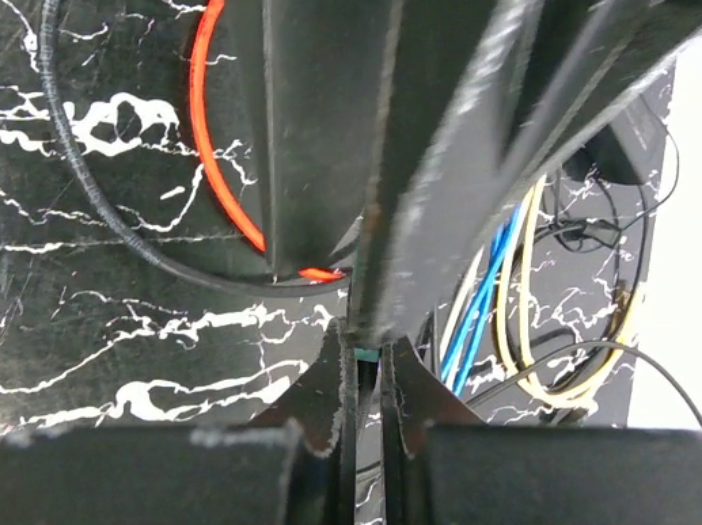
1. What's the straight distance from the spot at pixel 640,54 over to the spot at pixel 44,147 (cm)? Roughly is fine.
21 centimetres
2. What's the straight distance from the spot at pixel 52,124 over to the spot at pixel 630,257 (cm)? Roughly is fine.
51 centimetres
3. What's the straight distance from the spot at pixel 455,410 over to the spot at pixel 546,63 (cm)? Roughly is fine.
5 centimetres
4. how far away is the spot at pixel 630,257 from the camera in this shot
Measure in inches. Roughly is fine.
21 inches
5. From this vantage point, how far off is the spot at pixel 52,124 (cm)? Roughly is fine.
21 centimetres
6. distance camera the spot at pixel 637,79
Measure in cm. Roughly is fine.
9 centimetres
